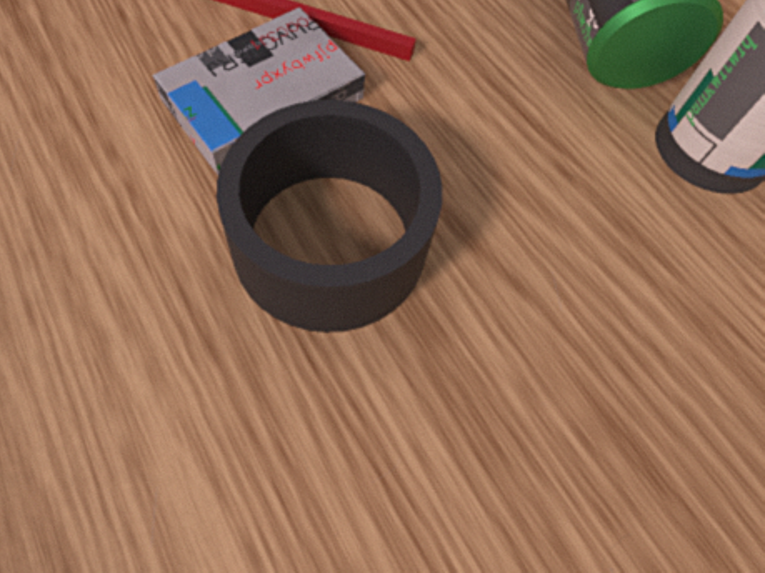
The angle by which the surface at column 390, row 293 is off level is 90°.
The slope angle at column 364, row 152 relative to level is 90°.
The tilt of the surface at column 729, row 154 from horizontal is 90°.
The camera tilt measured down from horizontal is 64°.
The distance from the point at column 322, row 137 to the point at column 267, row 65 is 7 cm.
